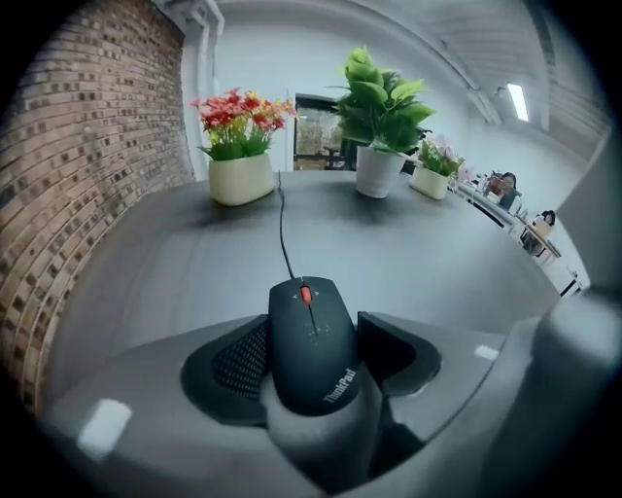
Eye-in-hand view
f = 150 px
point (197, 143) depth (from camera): 138.8 centimetres.
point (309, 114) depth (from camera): 170.7 centimetres.
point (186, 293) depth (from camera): 10.7 centimetres.
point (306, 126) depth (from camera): 183.9 centimetres.
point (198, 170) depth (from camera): 165.5 centimetres.
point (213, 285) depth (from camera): 11.7 centimetres.
